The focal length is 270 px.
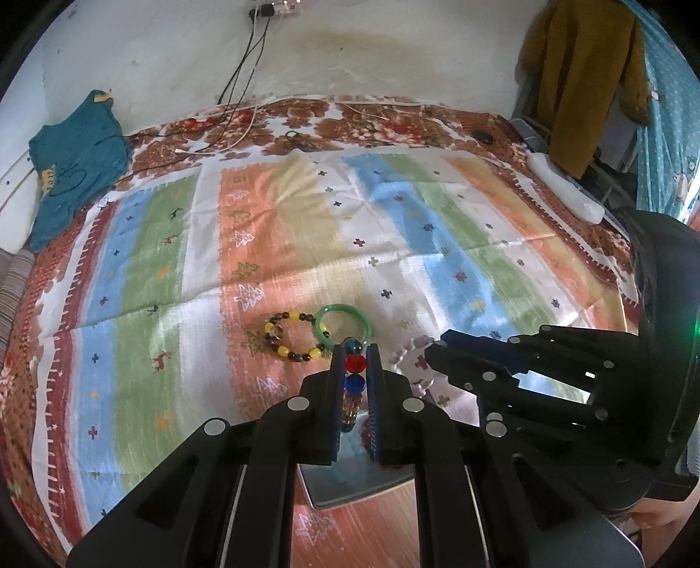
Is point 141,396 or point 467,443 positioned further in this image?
point 141,396

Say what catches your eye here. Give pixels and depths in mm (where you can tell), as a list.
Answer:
- mustard garment [581,78]
- teal garment [74,162]
- striped cloth [263,227]: 447 mm
- multicoloured bead bracelet [355,363]

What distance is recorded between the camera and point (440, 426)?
0.220 ft

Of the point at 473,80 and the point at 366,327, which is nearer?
the point at 366,327

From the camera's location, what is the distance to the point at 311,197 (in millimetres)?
515

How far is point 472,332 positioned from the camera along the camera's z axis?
36.9 cm

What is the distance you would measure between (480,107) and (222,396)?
1417mm

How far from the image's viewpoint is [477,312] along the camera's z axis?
39.0cm

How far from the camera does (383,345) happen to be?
0.34 meters

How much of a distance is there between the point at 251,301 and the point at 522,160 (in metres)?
1.13

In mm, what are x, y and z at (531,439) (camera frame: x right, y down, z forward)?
(70, 60, 77)

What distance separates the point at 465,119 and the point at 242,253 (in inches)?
41.91

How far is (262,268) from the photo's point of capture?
0.39 m

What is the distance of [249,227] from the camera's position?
17.35 inches

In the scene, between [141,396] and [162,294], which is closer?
[141,396]

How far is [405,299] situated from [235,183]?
0.44 m

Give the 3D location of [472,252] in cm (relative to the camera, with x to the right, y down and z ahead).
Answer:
(22.3, -6.7, 47.4)

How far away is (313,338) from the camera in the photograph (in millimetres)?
335
